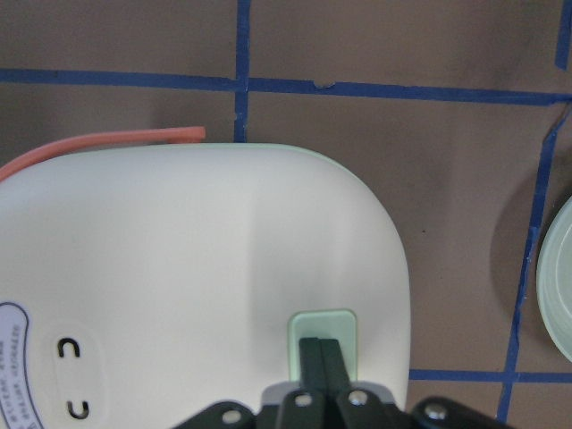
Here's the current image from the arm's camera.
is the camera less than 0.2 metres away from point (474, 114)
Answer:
Nope.
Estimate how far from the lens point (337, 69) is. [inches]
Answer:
12.2 inches.
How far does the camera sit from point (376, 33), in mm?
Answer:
307 millimetres.
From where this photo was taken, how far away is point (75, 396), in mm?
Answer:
162 millimetres.
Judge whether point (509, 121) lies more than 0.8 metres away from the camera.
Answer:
Nope.
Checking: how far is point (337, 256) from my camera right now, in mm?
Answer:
154 millimetres.
